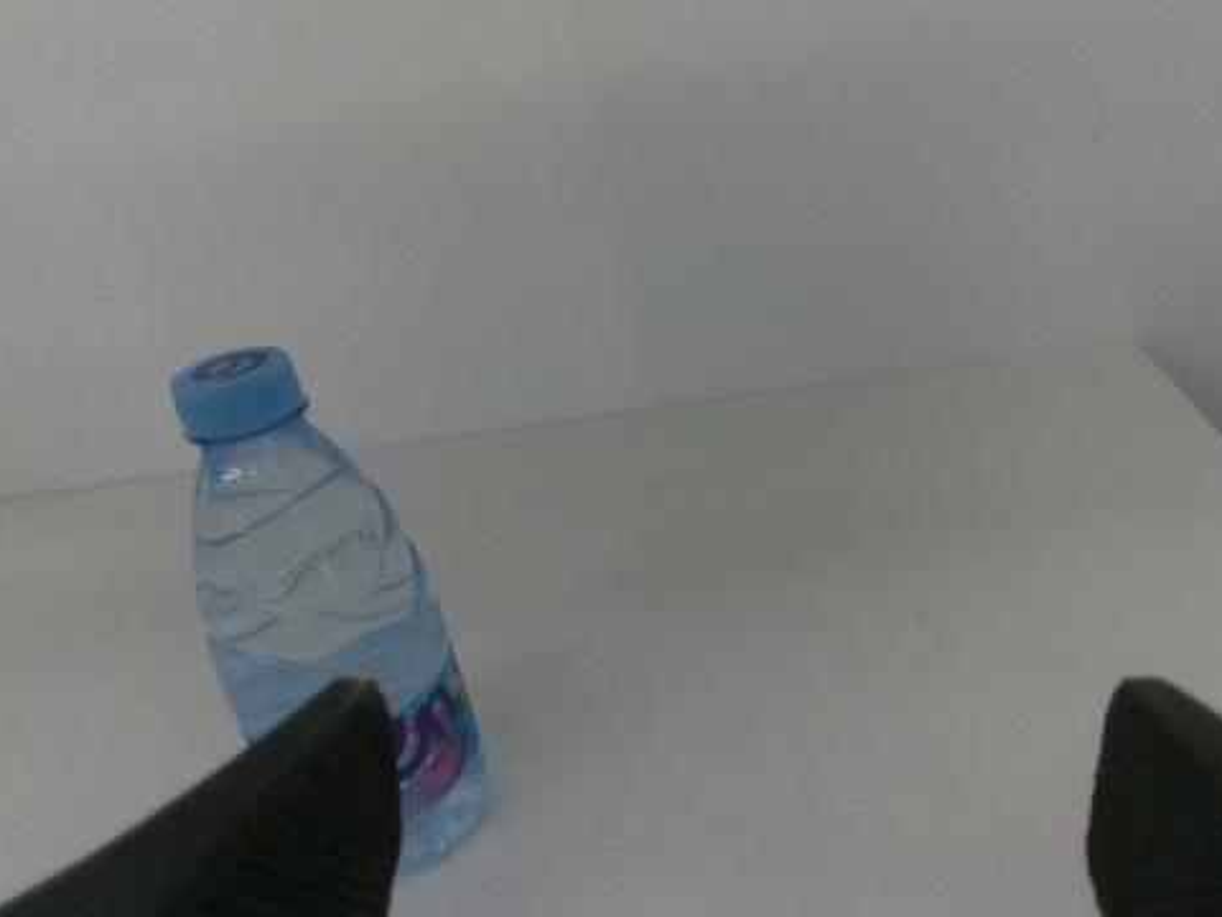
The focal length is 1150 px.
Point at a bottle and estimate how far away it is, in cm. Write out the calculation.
Location: (319, 610)
Edges: (209, 656), (424, 570)
Span in pixels = sqrt((424 - 209)**2 + (656 - 570)**2) = 232 px
Real span ~ 6.3 cm
Depth = focal length * real span / span in pixels = 1150 * 6.3 / 232 = 31.2 cm
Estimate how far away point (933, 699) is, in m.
0.391
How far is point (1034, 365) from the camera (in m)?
0.630
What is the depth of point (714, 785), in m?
0.368
